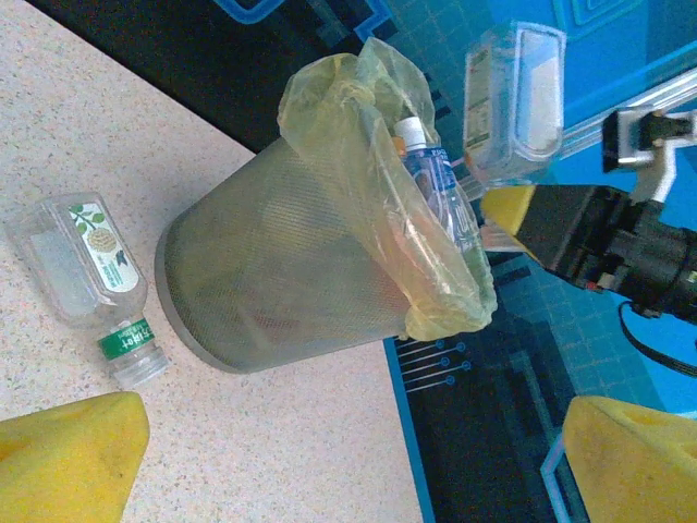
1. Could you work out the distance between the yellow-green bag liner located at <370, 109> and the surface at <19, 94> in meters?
About 0.333 meters.
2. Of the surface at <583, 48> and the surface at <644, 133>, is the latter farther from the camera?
No.
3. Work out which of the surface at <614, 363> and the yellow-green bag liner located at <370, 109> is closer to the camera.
The yellow-green bag liner located at <370, 109>.
